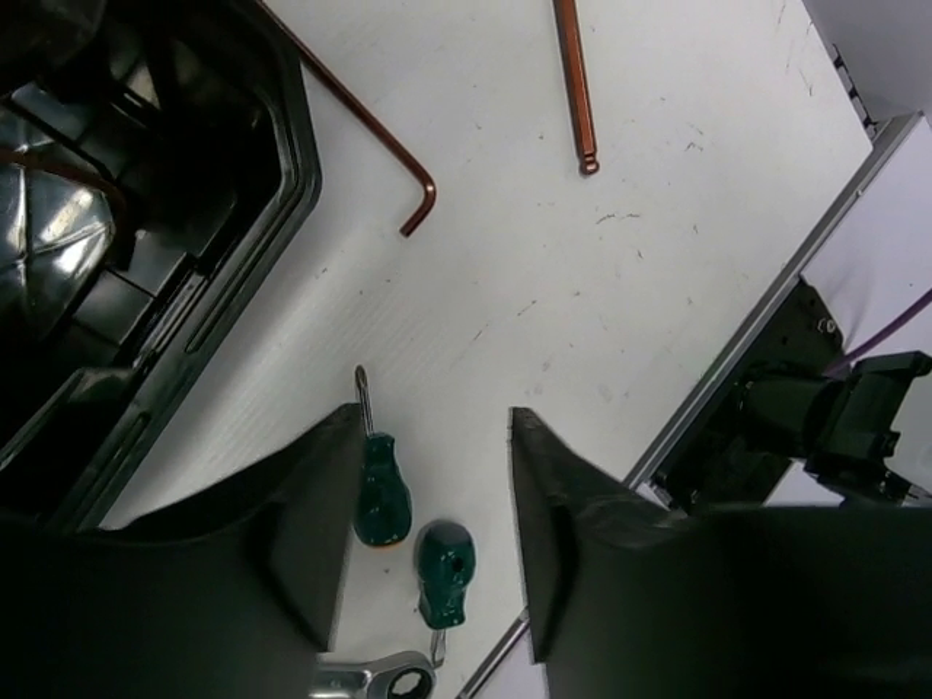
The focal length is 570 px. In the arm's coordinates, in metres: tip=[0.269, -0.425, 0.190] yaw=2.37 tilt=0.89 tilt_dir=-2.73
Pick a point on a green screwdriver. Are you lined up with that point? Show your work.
Green screwdriver: at (383, 508)
Where the gripper would land if it went straight down: (311, 361)
Error right in the picture ≈ 0.031 m
Error up in the picture ≈ -0.077 m
Picture right, in the arm's axes = (cos(yaw), sin(yaw)) = (cos(2.37), sin(2.37)) = (-0.717, 0.697)
Picture up, in the arm's axes = (-sin(yaw), cos(yaw)) = (-0.697, -0.717)
Move = error right * picture right + error up * picture up = 0.031 * (-0.717, 0.697) + (-0.077) * (-0.697, -0.717) = (0.031, 0.077) m
New position = tip + move = (0.269, -0.425) + (0.031, 0.077) = (0.300, -0.348) m
Distance to move = sqrt(0.031^2 + 0.077^2) = 0.083 m
Lined up (within 0.02 m)? 0.083 >= 0.02, so no
